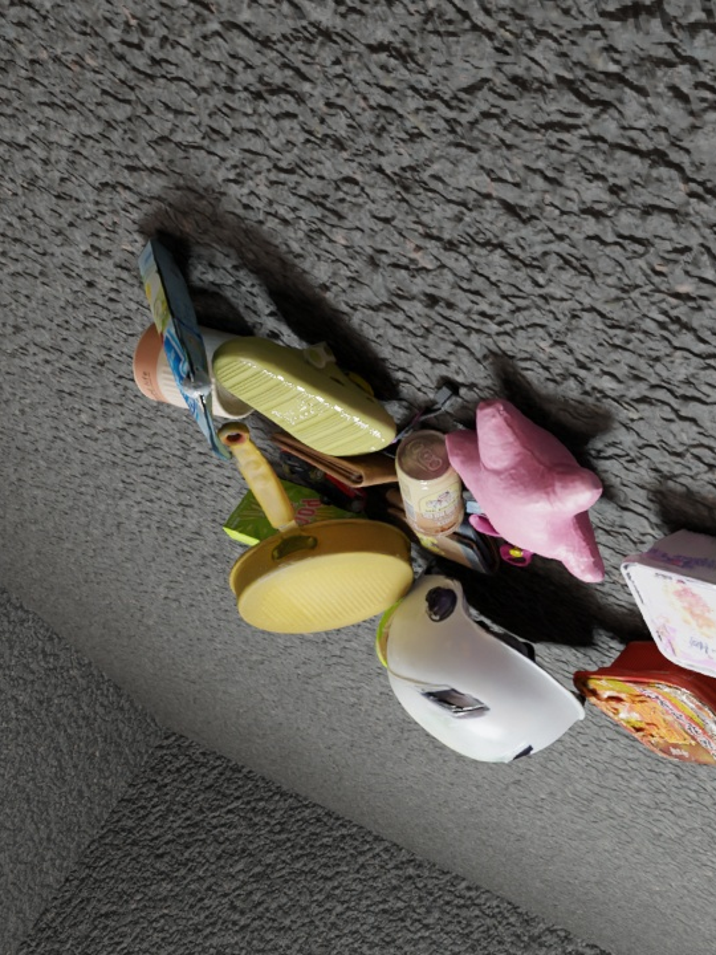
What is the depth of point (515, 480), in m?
0.99
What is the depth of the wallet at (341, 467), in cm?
118.3
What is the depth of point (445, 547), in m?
1.25
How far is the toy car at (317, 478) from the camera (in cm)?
128.5
